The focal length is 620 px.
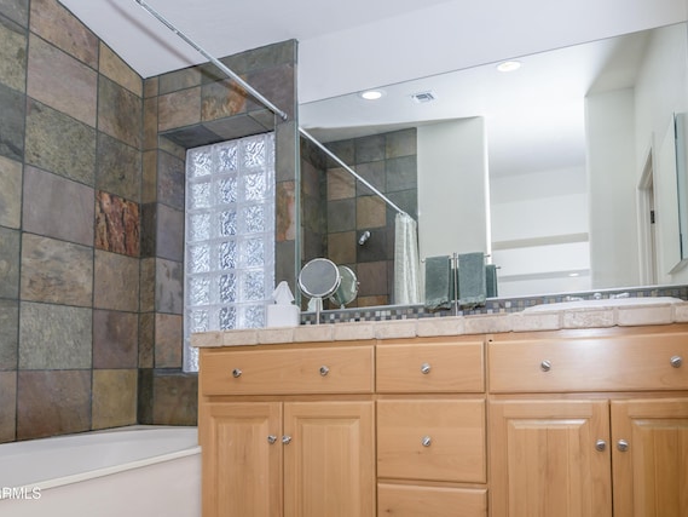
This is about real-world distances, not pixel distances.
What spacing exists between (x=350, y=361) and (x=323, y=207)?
103cm

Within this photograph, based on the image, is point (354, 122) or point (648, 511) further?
point (354, 122)

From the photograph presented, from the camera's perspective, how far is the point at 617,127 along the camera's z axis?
91.3 inches

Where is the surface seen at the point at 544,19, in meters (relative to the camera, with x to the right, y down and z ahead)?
(0.79, -0.94, 2.46)

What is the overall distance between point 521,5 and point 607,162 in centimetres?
73

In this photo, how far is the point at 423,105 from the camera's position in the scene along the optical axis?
267 cm

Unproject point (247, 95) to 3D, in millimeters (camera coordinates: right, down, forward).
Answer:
(-485, -818, 3115)

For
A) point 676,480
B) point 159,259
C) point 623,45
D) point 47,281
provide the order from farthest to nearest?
point 159,259 → point 47,281 → point 623,45 → point 676,480

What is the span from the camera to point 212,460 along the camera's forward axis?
7.28 feet

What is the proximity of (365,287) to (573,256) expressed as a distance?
0.87 m

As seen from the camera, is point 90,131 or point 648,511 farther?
point 90,131

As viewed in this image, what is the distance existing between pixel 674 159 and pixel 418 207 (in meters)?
0.96

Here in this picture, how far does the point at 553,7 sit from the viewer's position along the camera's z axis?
2.45 metres

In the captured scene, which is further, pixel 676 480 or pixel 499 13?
pixel 499 13

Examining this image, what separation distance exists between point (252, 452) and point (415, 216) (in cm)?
116

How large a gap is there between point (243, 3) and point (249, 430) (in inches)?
73.4

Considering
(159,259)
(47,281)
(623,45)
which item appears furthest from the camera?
(159,259)

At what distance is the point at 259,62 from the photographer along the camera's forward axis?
3.09m

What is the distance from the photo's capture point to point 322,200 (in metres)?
2.90

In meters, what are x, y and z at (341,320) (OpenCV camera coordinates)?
(-0.01, 0.27, 2.75)

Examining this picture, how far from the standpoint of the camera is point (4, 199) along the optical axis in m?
2.58

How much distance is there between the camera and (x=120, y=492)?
194cm

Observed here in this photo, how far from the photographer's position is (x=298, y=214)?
2929 millimetres
